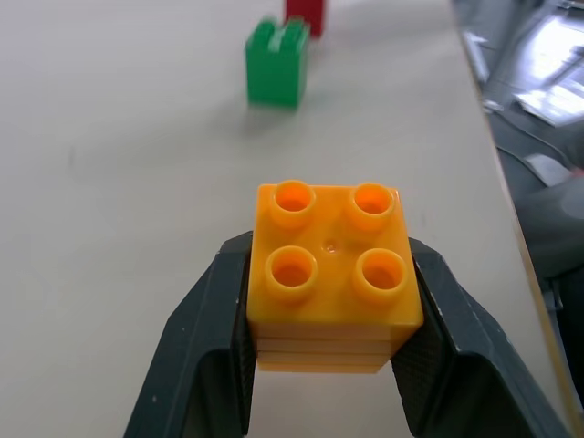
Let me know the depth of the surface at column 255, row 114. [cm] 21.8 centimetres.
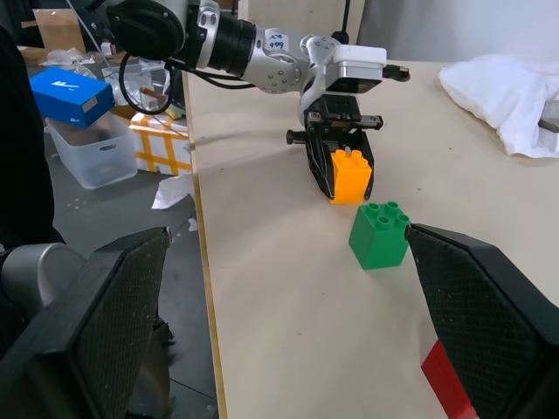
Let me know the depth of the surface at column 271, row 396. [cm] 18.0 centimetres.
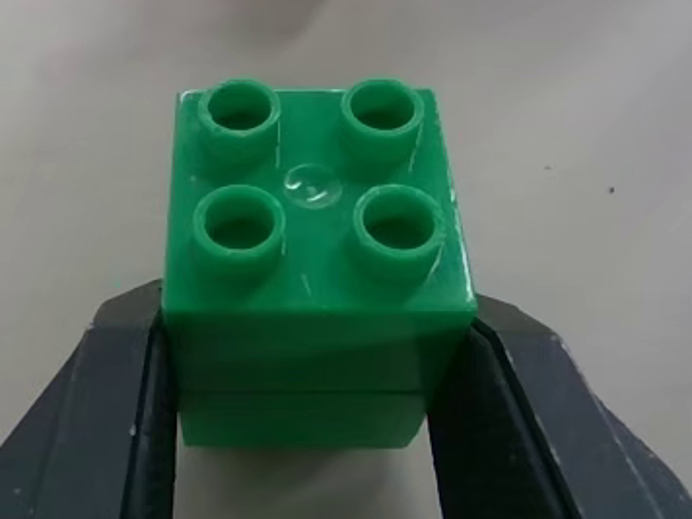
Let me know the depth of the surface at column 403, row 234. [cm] 8.0 centimetres.
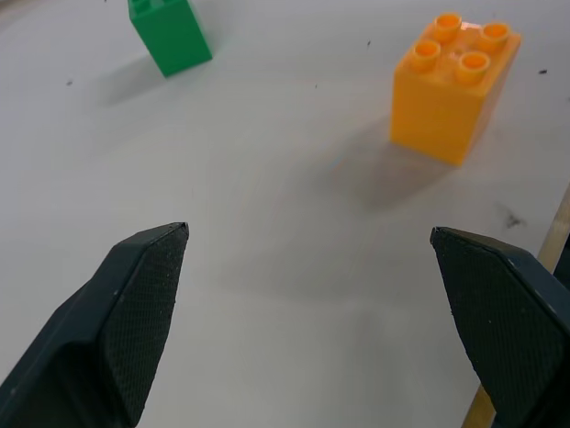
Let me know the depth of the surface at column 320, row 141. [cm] 16.5 centimetres.
